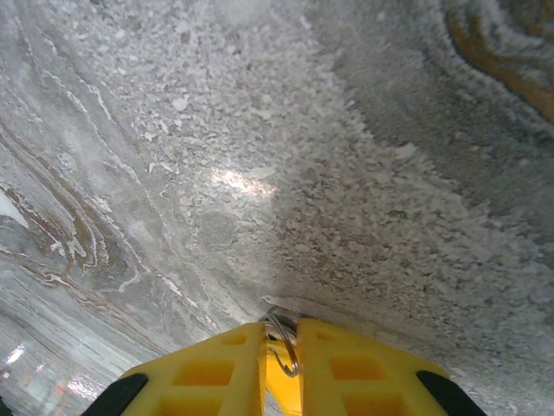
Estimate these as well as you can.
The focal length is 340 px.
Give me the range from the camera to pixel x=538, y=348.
7.0 cm
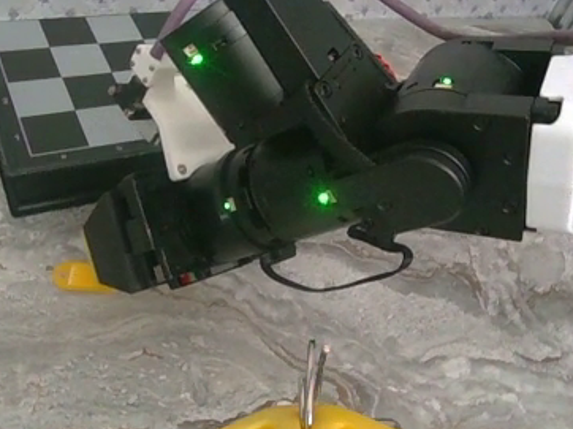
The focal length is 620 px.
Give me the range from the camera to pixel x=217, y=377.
39.9 cm
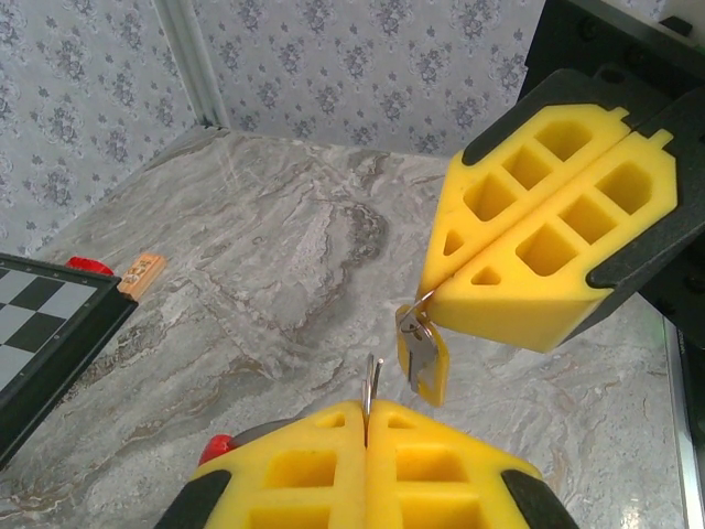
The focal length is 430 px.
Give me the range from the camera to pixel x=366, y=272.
47.7 cm
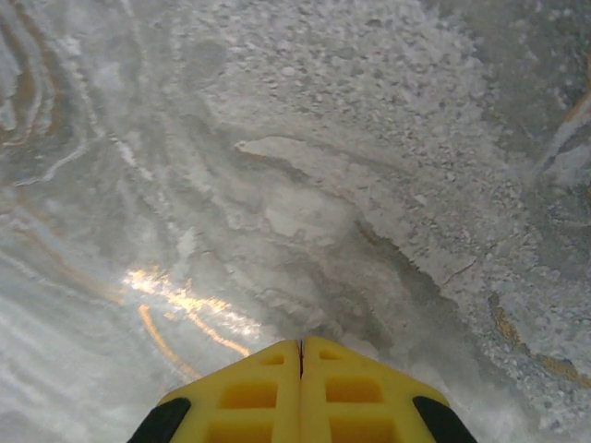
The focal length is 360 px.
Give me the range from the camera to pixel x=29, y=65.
10.6 cm
